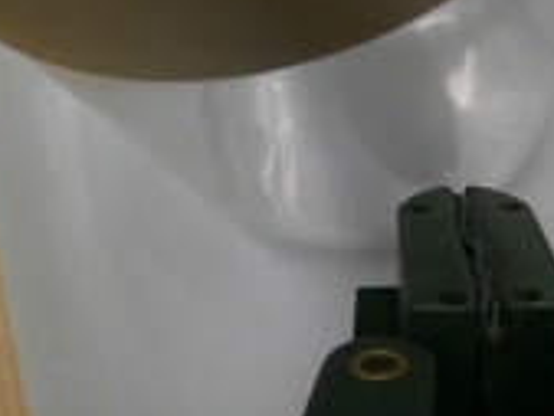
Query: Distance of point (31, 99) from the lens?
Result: Close to 169mm.
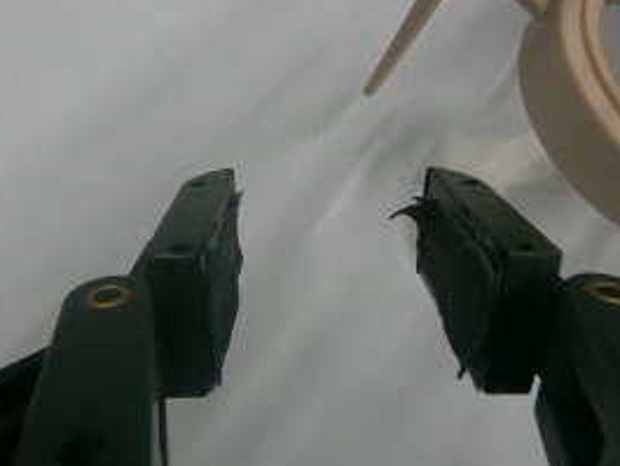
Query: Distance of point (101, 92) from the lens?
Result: Close to 182mm.
